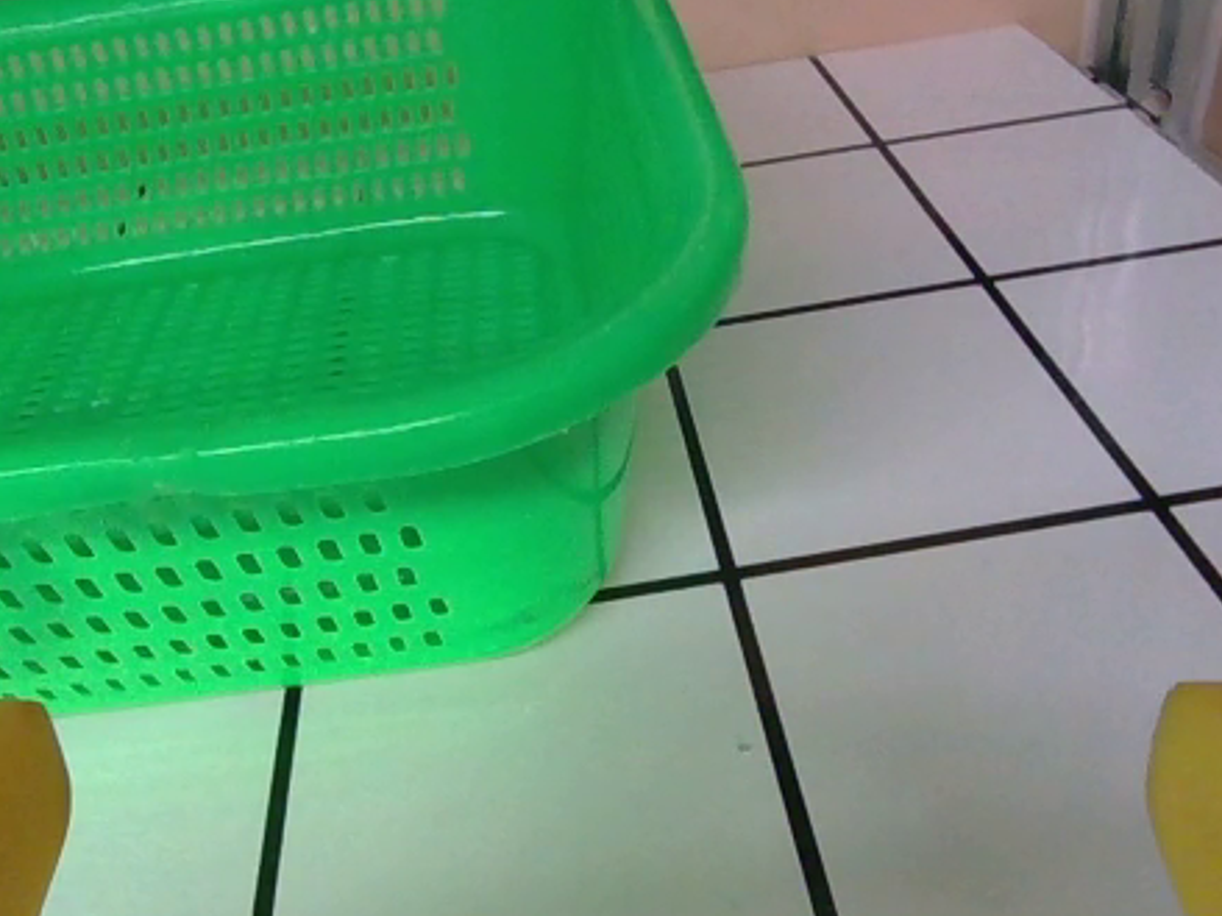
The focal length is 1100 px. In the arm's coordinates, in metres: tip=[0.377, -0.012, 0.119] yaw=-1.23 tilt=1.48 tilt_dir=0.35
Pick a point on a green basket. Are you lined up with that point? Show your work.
Green basket: pixel (171, 335)
Spot straight below the gripper: below the image
Offset right in the image ≈ -0.147 m
Offset up in the image ≈ 0.246 m
Image right, in the arm's axes = (cos(yaw), sin(yaw)) = (cos(-1.23), sin(-1.23)) = (0.334, -0.942)
Image up, in the arm's axes = (-sin(yaw), cos(yaw)) = (0.942, 0.334)
Move = offset right · image right + offset up · image up = -0.147 · (0.334, -0.942) + 0.246 · (0.942, 0.334) = (0.183, 0.221) m
Goal = tip + move = (0.377, -0.012) + (0.183, 0.221) = (0.560, 0.209) m
Distance to move = √(0.183² + 0.221²) = 0.287 m
Lined up (within 0.02 m)? 0.287 ≥ 0.02, so no
